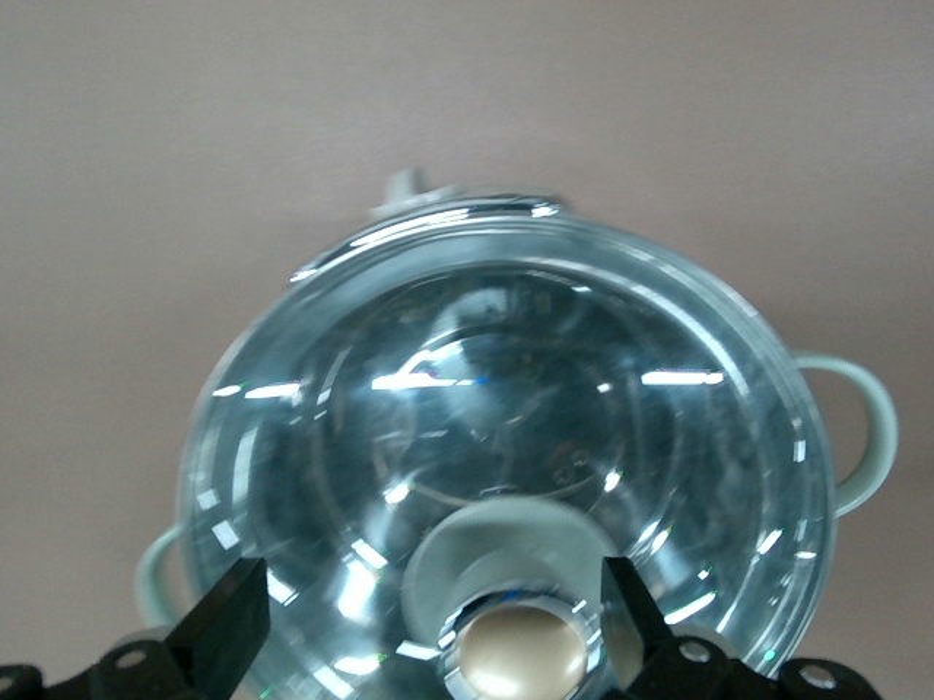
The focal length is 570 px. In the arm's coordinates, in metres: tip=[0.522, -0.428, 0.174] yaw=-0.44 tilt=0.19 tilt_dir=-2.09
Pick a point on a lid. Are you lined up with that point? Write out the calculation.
Lid: at (501, 394)
Spot straight below the gripper: (440, 529)
Offset right in the image ≈ 0.022 m
Offset up in the image ≈ 0.018 m
Image right, in the arm's axes = (cos(yaw), sin(yaw)) = (cos(-0.44), sin(-0.44)) = (0.905, -0.426)
Image up, in the arm's axes = (-sin(yaw), cos(yaw)) = (0.426, 0.905)
Move = offset right × image right + offset up × image up = 0.022 × (0.905, -0.426) + 0.018 × (0.426, 0.905) = (0.028, 0.007) m
Target = tip + move = (0.522, -0.428) + (0.028, 0.007) = (0.550, -0.421) m
Length of the move = √(0.028² + 0.007²) = 0.029 m
Lined up (within 0.02 m)? 0.029 ≥ 0.02, so no
